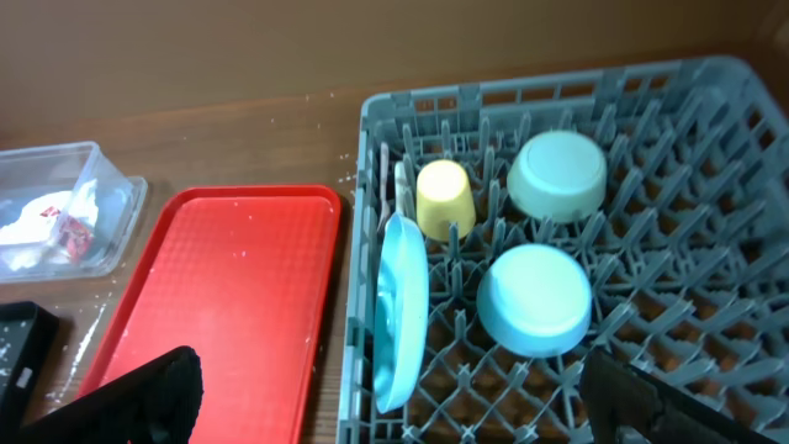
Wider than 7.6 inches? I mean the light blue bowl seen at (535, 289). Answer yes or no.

no

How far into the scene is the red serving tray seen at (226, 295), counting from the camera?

21.6 inches

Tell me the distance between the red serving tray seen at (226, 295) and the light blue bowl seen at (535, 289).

15.8 inches

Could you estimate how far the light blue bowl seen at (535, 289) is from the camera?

15.3 inches

